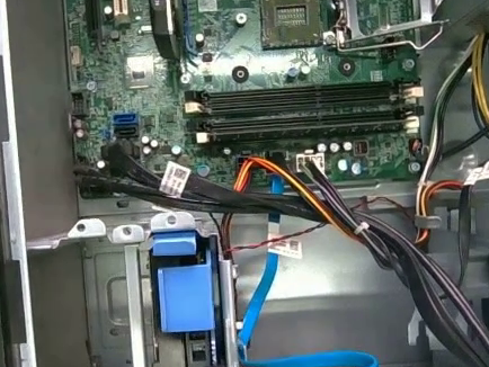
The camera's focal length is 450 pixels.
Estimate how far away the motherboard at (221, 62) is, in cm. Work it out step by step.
True size ≈ 24.4 cm
Edges: (68, 62), (416, 62)
Size in the image = 416 − 68 = 348 px
Depth = focal length × true size ÷ size in the image = 450 × 24.4 ÷ 348 = 31.6 cm
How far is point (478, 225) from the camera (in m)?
0.257
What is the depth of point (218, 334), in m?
0.188
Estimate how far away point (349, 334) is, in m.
0.339
